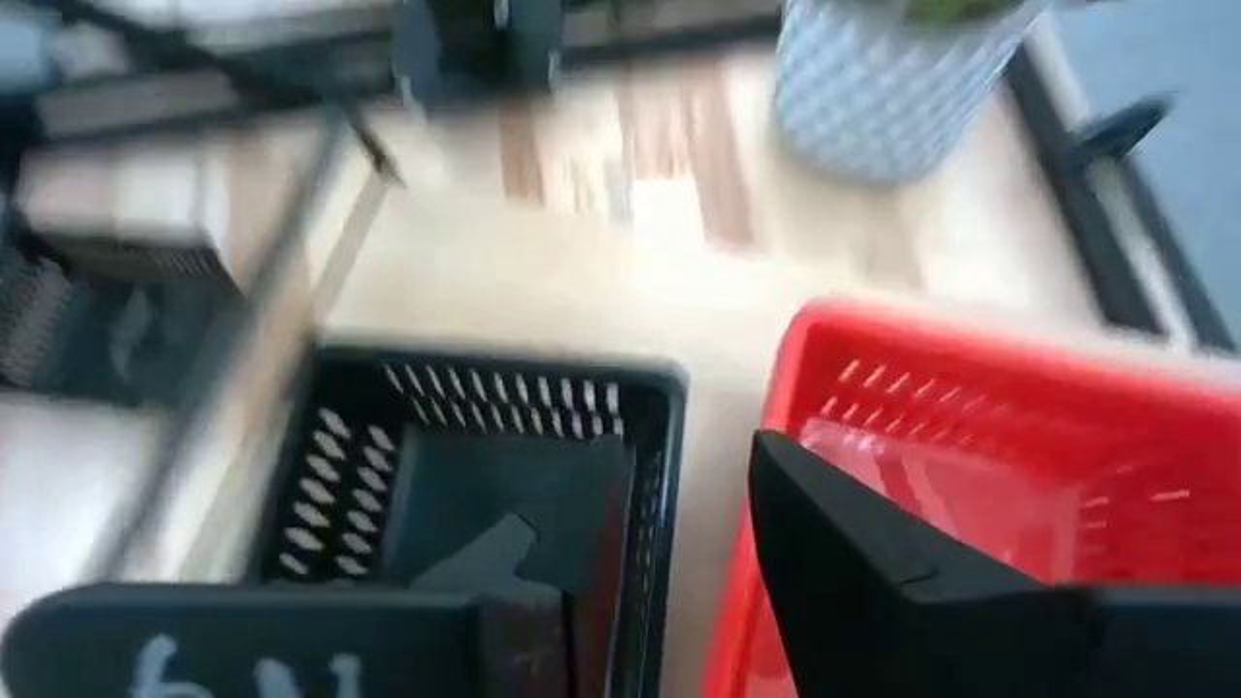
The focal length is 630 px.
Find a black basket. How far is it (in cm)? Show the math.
Pixel: (113, 301)
Edges: (100, 400), (124, 241)
Size in the image = √((124 - 100)² + (400 - 241)²) = 161 px
Actual size ≈ 10.5 cm
Distance from the camera = focal length · actual size / size in the image = 630 · 10.5 / 161 = 41.1 cm
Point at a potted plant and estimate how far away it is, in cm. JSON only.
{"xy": [889, 64], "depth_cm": 32.9}
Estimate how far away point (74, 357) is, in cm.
41.8
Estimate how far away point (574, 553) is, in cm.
6.4
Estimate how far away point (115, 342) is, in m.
0.419
